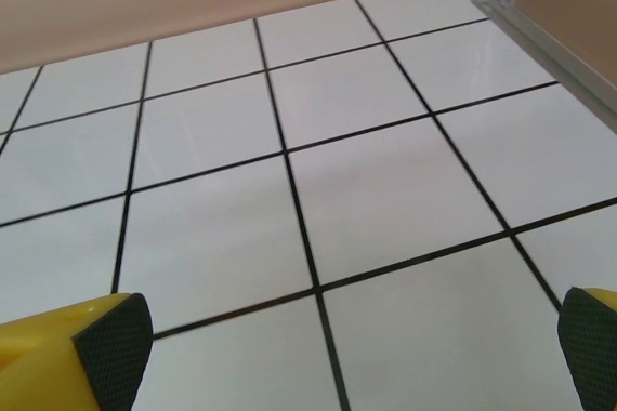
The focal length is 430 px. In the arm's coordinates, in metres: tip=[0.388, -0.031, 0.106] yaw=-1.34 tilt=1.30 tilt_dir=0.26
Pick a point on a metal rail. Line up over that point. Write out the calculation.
Metal rail: pixel (587, 78)
Spot straight below the gripper: below the picture
Gap right in the picture ≈ 0.159 m
Gap up in the picture ≈ 0.212 m
Picture right, in the arm's axes = (cos(yaw), sin(yaw)) = (cos(-1.34), sin(-1.34)) = (0.229, -0.973)
Picture up, in the arm's axes = (-sin(yaw), cos(yaw)) = (0.973, 0.229)
Move = gap right × picture right + gap up × picture up = 0.159 × (0.229, -0.973) + 0.212 × (0.973, 0.229) = (0.243, -0.106) m
Goal = tip + move = (0.388, -0.031) + (0.243, -0.106) = (0.631, -0.137) m
Distance to move = √(0.243² + (-0.106)²) = 0.265 m
Lined up before moving (within 0.02 m)? 0.265 ≥ 0.02, so no
